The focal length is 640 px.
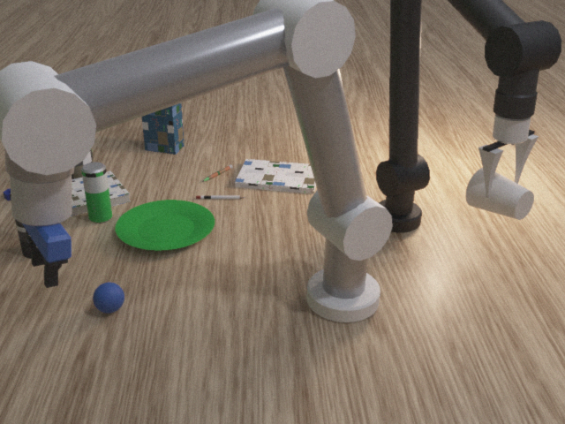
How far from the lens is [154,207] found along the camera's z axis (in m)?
1.523

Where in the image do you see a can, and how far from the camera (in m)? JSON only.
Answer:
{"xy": [96, 192], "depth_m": 1.436}

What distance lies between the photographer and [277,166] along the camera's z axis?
1.718 metres

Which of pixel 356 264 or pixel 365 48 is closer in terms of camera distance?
pixel 356 264

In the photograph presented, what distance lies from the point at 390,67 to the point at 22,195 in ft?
2.710

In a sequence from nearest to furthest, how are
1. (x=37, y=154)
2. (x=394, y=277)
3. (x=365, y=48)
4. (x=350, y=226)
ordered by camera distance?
(x=37, y=154)
(x=350, y=226)
(x=394, y=277)
(x=365, y=48)

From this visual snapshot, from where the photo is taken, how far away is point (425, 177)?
4.676 ft

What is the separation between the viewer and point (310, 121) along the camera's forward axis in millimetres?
983

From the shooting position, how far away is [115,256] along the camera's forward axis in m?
1.364

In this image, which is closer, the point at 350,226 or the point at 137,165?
the point at 350,226

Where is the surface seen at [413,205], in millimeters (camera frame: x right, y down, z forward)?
(307, -16, 1503)

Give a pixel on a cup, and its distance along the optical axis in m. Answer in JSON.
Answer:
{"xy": [500, 196], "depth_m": 1.157}

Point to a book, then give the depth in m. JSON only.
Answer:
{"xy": [276, 177], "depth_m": 1.664}

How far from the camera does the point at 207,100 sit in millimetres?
2192

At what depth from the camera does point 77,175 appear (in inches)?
64.53

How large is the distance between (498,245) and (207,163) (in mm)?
791

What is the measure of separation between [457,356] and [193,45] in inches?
26.97

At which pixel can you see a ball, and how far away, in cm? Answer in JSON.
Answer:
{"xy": [109, 298], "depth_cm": 116.8}

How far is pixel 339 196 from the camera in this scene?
1069 mm

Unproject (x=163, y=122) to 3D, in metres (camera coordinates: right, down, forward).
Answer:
(-0.326, -0.246, 1.768)

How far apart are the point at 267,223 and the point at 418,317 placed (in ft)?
1.449
